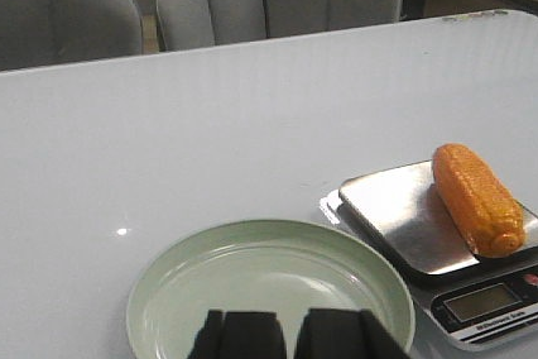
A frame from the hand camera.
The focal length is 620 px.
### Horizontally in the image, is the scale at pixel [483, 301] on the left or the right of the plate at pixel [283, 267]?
right

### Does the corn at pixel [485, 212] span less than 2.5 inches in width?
yes

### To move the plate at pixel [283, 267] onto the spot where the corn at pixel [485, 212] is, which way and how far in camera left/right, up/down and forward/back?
right: 5.8 inches, up: 1.7 inches, back: 1.8 inches

